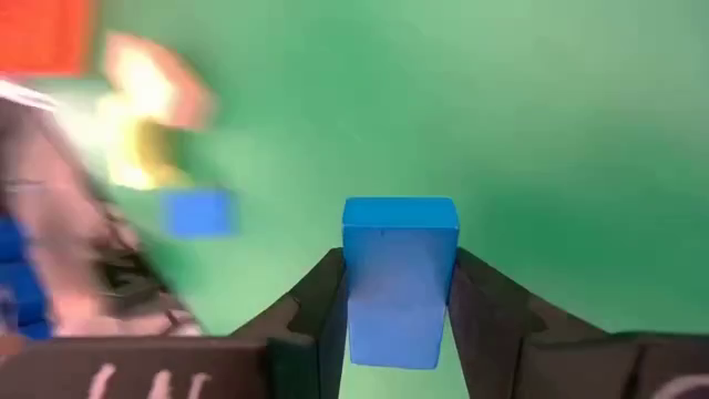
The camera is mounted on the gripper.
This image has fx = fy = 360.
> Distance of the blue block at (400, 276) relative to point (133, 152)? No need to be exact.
Roughly 9 inches.
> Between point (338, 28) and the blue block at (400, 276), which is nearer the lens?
The blue block at (400, 276) is nearer the lens.
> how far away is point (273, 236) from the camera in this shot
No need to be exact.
Approximately 9 inches.
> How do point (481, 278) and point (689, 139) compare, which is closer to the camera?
That would be point (481, 278).
